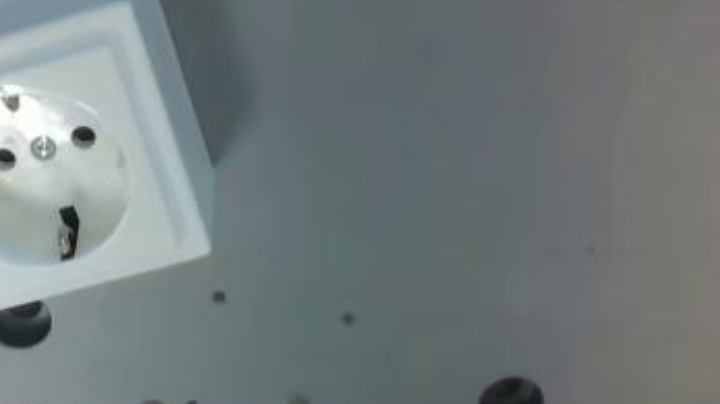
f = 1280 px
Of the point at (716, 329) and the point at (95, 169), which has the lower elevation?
point at (716, 329)
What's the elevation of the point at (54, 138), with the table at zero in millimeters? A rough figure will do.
33
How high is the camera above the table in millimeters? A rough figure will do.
290
